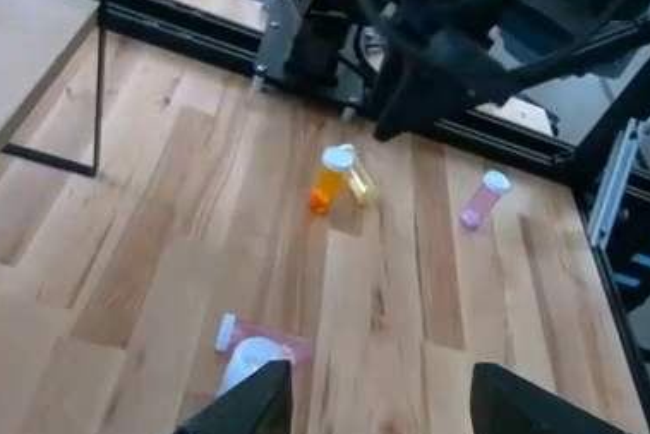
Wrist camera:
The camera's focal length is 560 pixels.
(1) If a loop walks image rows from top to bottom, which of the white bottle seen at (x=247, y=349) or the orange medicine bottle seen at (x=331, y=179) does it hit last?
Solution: the white bottle
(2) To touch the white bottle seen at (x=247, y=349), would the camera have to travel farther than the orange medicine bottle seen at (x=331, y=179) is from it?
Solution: no
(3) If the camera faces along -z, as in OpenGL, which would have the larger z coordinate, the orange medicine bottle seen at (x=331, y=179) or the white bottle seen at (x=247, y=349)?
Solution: the white bottle
